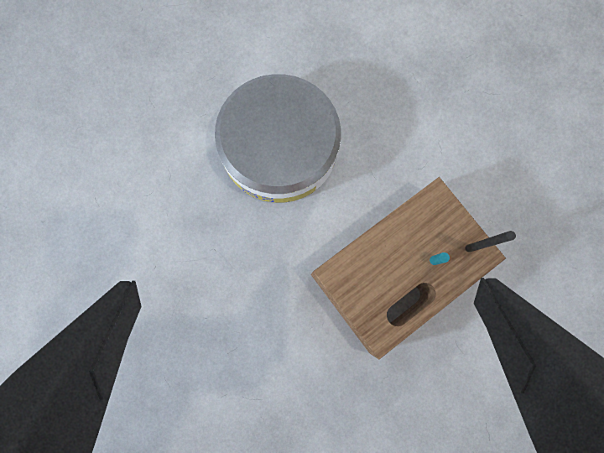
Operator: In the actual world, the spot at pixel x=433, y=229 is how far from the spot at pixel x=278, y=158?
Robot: 111 mm
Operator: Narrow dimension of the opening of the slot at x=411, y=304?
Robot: 13 mm
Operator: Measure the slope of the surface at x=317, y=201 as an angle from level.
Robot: 0°
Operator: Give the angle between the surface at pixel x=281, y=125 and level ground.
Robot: 0°
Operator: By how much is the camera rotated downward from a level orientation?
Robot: 80°
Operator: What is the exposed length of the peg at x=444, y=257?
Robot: 19 mm
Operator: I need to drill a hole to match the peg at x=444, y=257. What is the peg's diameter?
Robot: 6 mm
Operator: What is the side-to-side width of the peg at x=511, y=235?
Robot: 5 mm
